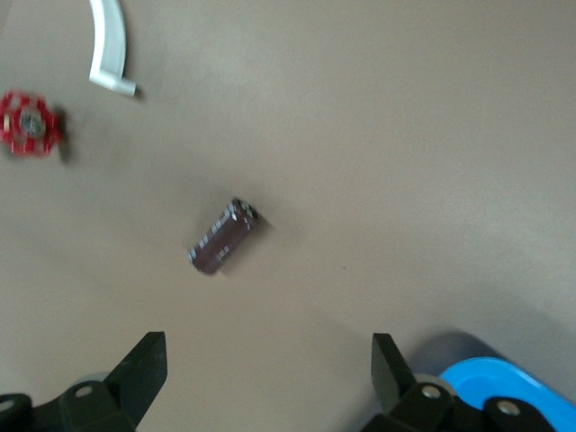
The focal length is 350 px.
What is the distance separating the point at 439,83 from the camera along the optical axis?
0.840 feet

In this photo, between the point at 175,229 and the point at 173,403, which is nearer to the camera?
the point at 175,229

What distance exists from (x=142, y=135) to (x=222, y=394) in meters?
0.245

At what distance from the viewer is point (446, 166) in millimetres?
264

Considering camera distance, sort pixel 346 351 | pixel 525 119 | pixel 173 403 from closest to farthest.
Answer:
pixel 525 119
pixel 346 351
pixel 173 403

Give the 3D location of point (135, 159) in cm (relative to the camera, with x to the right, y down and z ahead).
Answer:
(-13.5, -5.2, 30.1)

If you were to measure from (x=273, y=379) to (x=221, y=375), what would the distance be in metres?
0.048

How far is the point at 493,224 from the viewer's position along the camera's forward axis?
265 mm

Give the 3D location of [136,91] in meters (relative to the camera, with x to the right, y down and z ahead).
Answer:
(-0.130, -0.108, 0.292)

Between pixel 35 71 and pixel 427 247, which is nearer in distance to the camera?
pixel 427 247

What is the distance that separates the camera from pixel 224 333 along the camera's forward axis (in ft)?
1.027

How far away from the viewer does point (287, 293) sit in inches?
11.75

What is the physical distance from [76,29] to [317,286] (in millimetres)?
297

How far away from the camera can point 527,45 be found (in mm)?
244

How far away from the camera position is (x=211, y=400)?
0.326 m

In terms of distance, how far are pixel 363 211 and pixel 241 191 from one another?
0.331 feet

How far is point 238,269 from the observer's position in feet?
0.990
